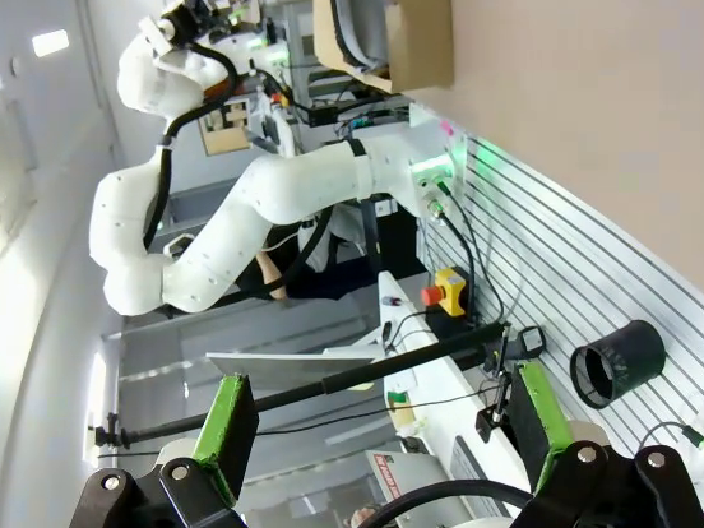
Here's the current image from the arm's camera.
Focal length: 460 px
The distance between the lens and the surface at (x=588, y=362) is 508 millimetres.
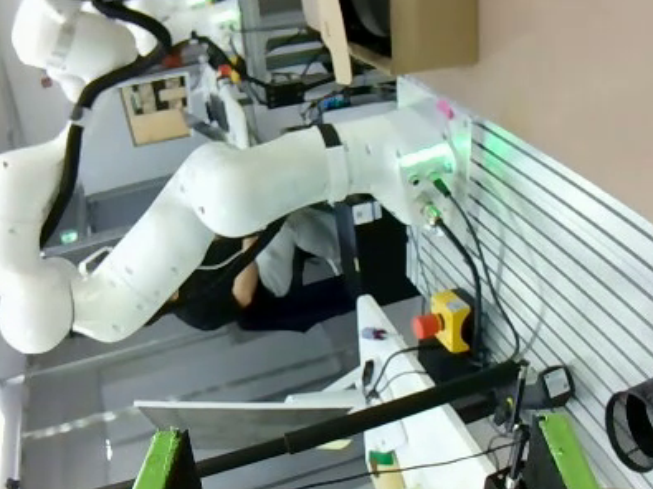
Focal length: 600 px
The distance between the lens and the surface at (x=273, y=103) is 2386 millimetres.
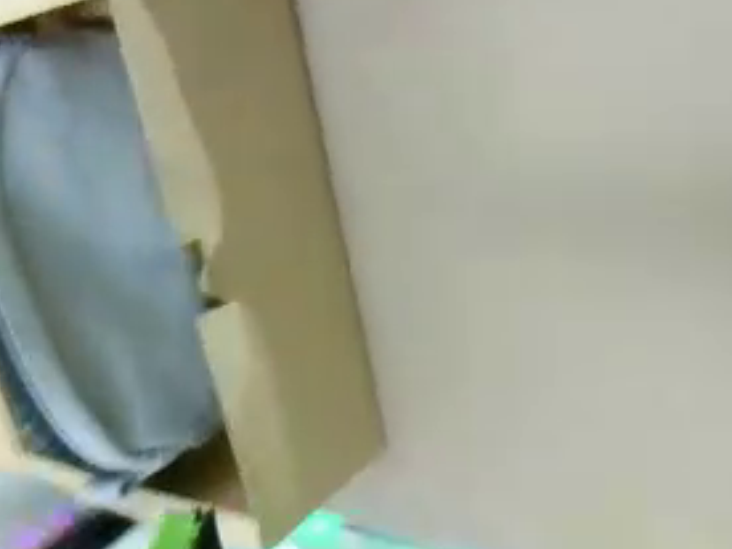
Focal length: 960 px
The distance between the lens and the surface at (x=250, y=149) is 357 millimetres.
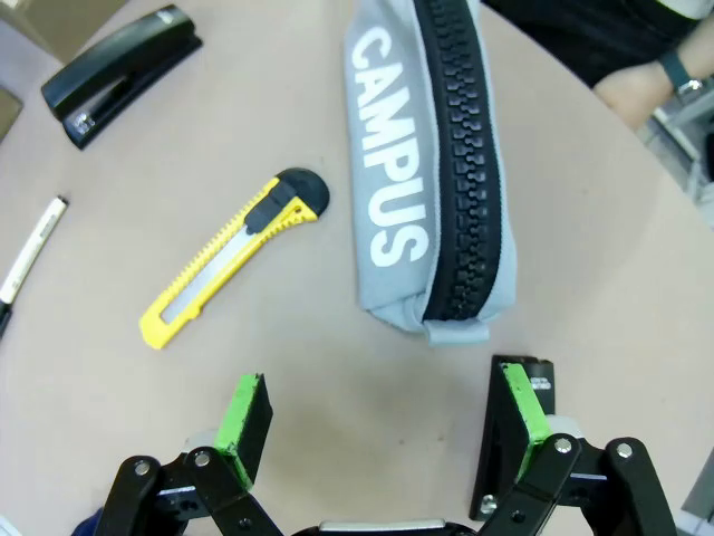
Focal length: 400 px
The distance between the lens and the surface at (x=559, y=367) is 258 millimetres.
